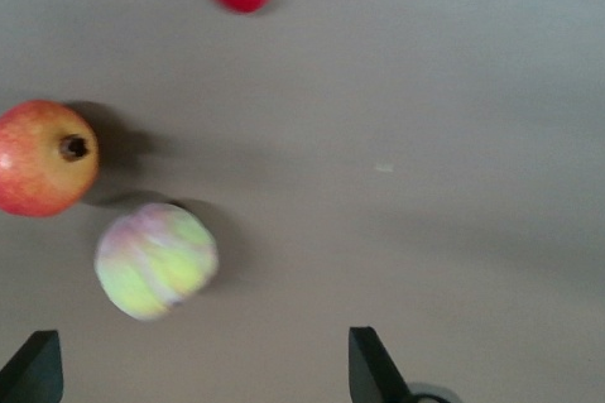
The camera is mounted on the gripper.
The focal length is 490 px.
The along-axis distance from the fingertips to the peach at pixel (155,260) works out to 13.9 cm.
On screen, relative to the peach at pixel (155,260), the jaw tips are lower.
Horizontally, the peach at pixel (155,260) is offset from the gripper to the left.
